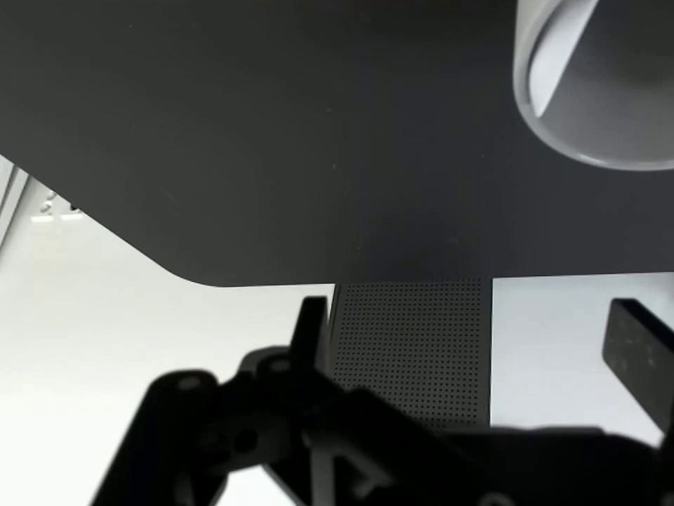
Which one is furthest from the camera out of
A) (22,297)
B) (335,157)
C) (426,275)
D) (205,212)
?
(22,297)

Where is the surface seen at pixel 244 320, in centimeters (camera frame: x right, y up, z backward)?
(-22.5, -16.5, -128.5)

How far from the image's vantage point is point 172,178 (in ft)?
1.50

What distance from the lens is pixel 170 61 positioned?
13.23 inches

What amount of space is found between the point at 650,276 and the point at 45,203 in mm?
1727

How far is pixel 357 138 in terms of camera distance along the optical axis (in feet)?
1.22

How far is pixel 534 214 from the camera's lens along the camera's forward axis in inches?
16.39

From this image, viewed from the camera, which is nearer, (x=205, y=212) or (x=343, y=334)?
(x=205, y=212)

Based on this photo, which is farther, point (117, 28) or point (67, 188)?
point (67, 188)

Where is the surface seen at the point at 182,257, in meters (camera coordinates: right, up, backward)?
(-0.176, -0.005, -0.603)

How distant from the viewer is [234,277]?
2.059 ft

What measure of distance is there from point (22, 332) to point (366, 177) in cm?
143.8

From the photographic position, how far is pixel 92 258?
5.108ft

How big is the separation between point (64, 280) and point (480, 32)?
5.077ft

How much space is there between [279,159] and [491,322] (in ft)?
2.13

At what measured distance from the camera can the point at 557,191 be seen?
38.6 centimetres

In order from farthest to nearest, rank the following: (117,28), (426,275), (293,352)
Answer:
(426,275) > (117,28) > (293,352)

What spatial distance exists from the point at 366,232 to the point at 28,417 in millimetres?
1262

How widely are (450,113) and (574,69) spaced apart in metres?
0.17

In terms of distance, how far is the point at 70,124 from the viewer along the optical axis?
414 mm

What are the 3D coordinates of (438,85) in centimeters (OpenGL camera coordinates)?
(6.3, 10.4, -31.5)

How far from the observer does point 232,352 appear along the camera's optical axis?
1.26 m

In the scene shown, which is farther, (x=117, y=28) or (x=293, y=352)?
(x=117, y=28)
